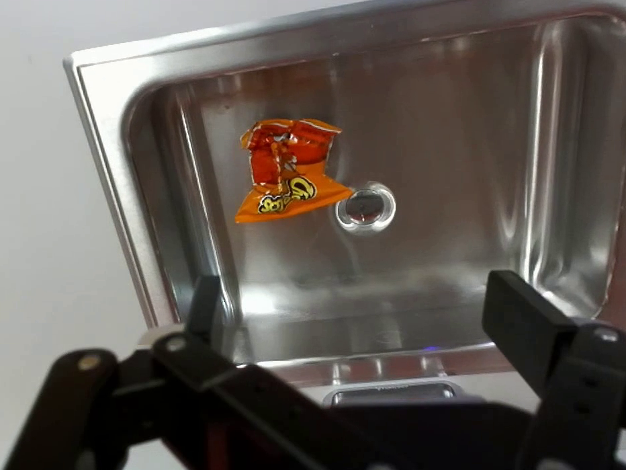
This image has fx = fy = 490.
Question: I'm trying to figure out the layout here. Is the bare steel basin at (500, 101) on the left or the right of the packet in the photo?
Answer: right

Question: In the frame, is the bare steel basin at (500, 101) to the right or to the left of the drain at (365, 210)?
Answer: right

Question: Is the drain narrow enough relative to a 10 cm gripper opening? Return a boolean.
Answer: true

